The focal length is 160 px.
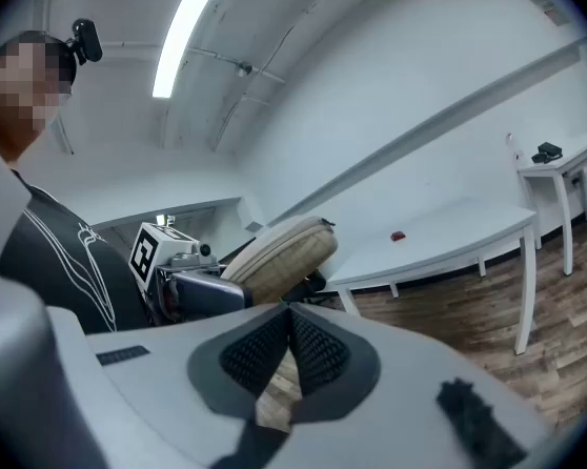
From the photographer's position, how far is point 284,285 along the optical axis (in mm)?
153

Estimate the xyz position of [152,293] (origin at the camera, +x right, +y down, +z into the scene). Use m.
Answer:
(-0.163, 0.072, 0.143)

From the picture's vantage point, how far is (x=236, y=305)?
0.424 ft

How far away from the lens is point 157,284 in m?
0.144

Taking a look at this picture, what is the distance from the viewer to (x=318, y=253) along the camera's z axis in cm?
15.0

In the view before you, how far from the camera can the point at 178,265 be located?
0.530 feet

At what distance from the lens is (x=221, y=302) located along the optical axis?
5.22 inches

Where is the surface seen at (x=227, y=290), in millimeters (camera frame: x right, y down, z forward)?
(-57, 50, 130)

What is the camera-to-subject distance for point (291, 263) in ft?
0.484

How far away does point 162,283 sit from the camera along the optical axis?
0.481 feet

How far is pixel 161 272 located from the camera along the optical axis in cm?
14.7

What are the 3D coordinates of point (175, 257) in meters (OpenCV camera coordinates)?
(-0.143, 0.030, 0.167)
